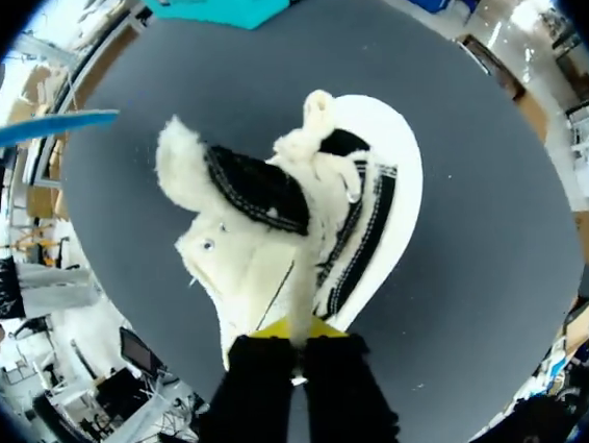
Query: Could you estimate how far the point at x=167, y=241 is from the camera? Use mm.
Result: about 236 millimetres
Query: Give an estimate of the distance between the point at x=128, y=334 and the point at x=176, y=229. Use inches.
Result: about 38 inches
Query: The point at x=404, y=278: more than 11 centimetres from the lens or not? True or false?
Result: true
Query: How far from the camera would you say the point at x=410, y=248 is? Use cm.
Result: about 20 centimetres
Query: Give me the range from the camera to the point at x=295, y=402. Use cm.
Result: about 21 centimetres
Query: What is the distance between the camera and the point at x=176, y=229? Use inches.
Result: about 9 inches
